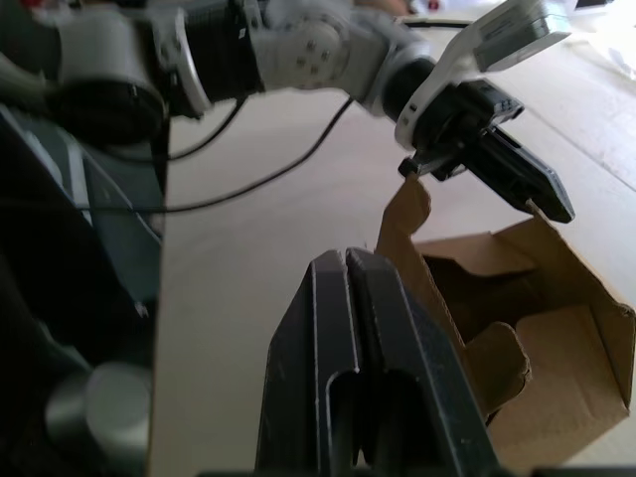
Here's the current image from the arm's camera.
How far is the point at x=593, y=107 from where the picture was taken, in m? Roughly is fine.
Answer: 0.39 metres
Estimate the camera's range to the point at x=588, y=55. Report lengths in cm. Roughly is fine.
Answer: 47 centimetres
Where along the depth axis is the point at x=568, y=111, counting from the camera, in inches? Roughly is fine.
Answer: 15 inches
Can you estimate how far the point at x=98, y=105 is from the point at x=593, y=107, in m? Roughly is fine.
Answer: 0.44 metres
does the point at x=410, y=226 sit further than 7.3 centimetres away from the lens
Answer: yes
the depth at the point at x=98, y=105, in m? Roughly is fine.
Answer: 0.22 metres
